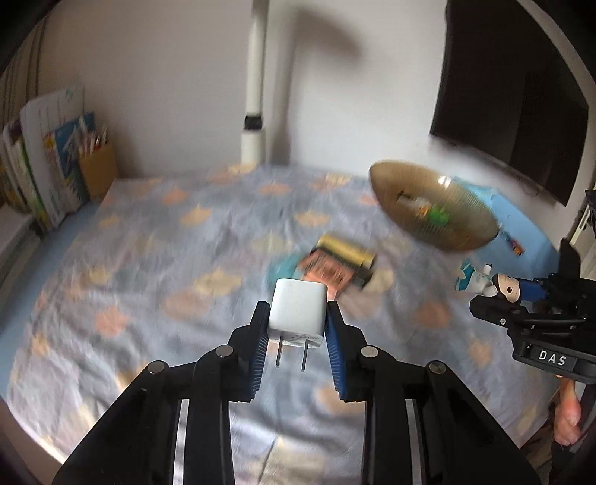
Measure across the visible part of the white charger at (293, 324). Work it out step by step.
True size ≈ 2.7 cm
Opposite edges: (269, 321), (323, 328)
Size in pixels = √((323 − 269)² + (328 − 321)²) = 54 px
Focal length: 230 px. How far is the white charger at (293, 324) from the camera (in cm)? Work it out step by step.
Depth = focal length × true size / size in pixels = 230 × 2.7 / 54 = 11.5 cm
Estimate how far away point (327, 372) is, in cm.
18.1
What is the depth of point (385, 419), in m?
0.045
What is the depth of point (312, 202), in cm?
38.9
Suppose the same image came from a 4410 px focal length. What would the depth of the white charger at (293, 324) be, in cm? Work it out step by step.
Depth = focal length × true size / size in pixels = 4410 × 2.7 / 54 = 220.5 cm
